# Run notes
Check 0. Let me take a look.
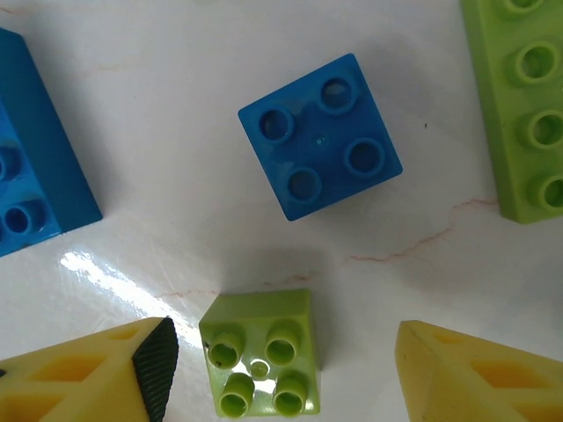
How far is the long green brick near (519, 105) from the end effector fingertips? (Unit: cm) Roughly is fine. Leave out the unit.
9

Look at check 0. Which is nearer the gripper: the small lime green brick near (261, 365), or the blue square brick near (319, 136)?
small lime green brick

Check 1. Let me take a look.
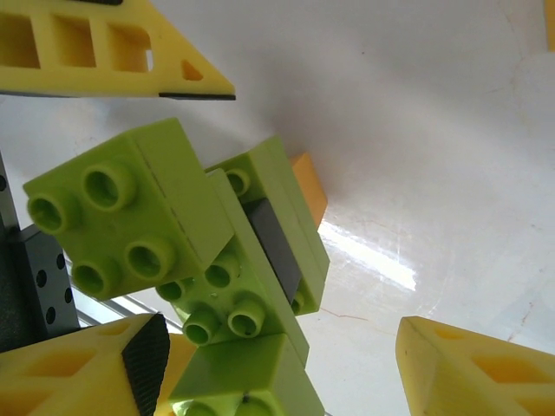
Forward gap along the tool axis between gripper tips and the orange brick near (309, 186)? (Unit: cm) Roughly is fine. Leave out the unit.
9

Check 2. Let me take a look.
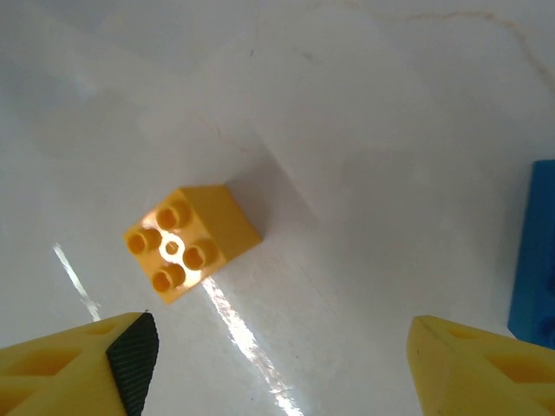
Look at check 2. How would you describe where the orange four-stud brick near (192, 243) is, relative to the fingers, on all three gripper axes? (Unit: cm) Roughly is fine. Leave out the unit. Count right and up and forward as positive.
-3, 1, 3

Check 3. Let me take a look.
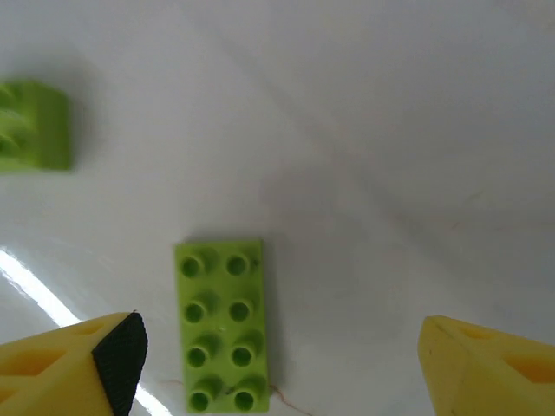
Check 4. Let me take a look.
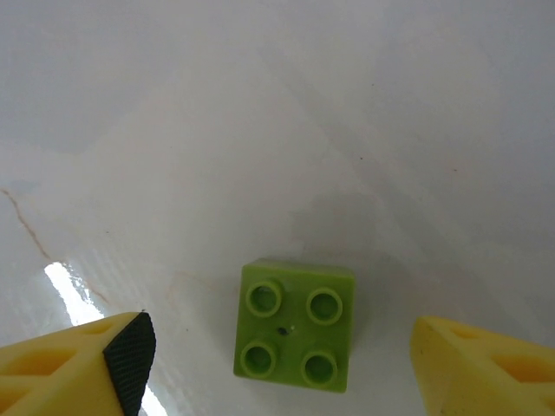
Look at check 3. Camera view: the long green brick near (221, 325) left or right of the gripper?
left

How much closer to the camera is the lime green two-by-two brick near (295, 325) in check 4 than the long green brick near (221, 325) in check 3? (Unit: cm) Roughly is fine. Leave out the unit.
3

